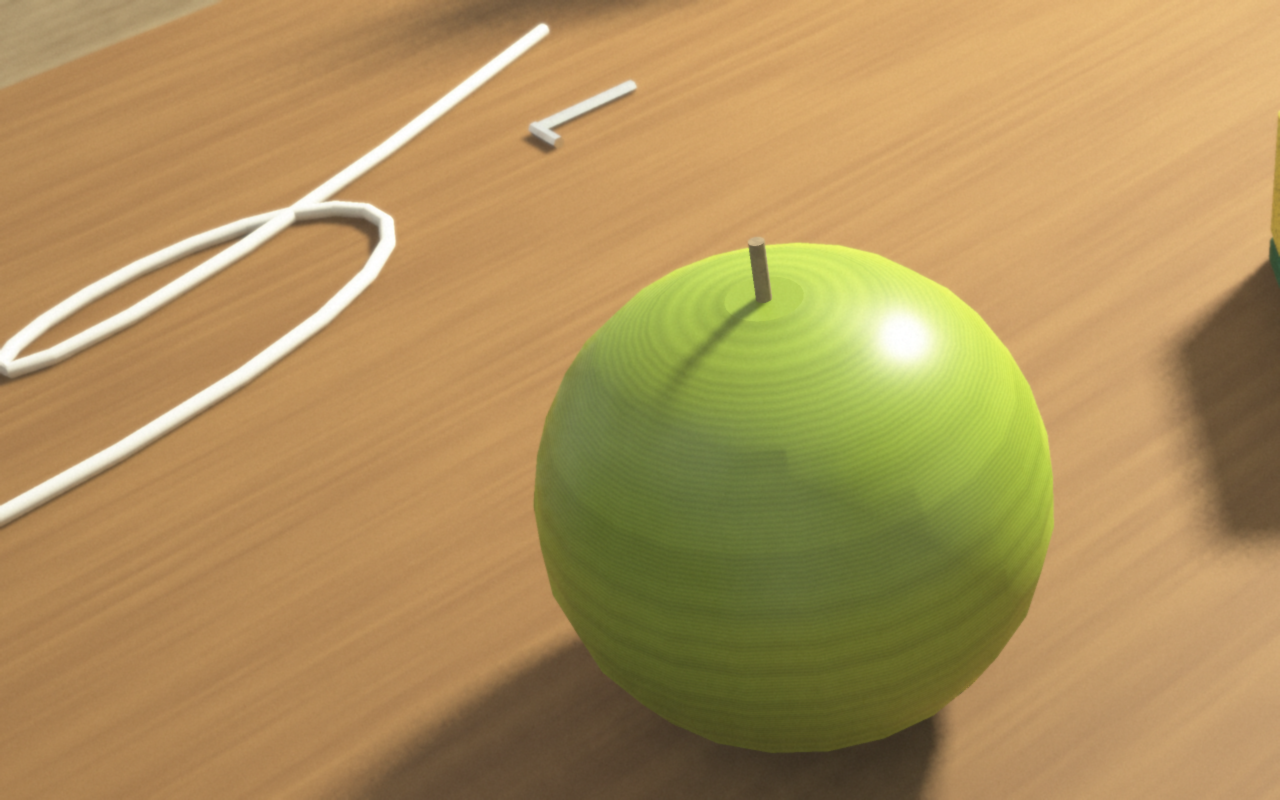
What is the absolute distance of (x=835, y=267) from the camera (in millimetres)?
271

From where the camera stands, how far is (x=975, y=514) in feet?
0.83

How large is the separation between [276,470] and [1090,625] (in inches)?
6.95

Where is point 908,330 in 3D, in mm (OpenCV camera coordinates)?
(40, -10, 260)

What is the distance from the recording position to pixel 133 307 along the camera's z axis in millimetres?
439

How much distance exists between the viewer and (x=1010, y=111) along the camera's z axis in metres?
0.46

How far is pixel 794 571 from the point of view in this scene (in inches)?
9.69

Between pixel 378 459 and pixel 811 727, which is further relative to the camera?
pixel 378 459

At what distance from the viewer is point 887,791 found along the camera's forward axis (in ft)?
0.93

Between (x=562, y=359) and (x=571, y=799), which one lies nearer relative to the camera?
(x=571, y=799)

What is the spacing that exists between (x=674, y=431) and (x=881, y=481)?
0.03m

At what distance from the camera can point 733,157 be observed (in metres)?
0.46

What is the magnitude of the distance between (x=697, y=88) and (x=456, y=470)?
17.2cm

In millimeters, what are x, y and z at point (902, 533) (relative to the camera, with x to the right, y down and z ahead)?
(37, 19, 247)

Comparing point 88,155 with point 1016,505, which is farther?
point 88,155

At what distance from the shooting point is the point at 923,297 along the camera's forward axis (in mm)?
268
